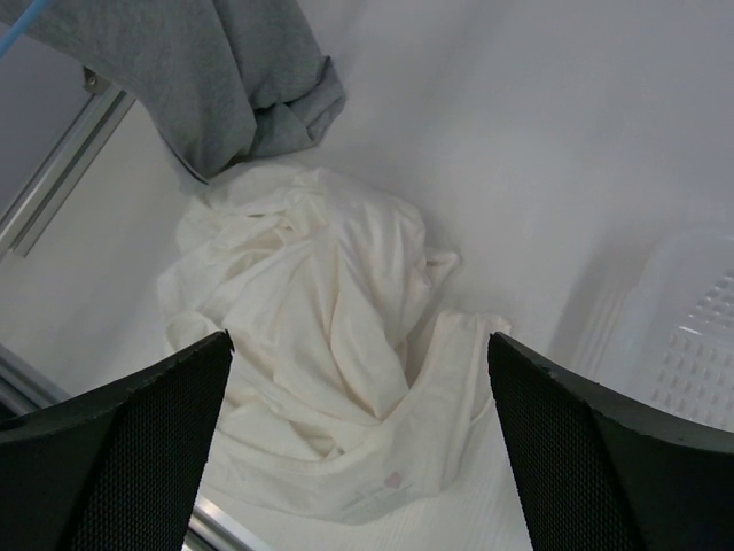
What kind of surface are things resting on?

A plain white, smooth surface

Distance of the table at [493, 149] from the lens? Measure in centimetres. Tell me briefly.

46.7 centimeters.

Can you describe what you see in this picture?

A crumpled cream-coloured cloth lies between two dark textured gripper fingers, with a grey cloth at the upper left and part of a pale perforated plastic container at the right.

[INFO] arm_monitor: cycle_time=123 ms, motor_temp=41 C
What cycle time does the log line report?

123 ms

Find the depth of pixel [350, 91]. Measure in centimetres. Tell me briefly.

54.4 centimeters, roughly.

